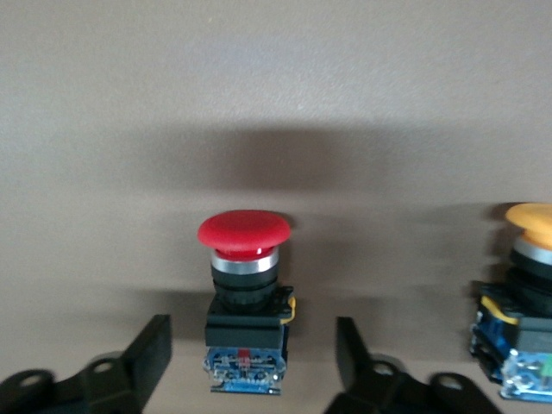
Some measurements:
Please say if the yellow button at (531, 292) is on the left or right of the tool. Right.
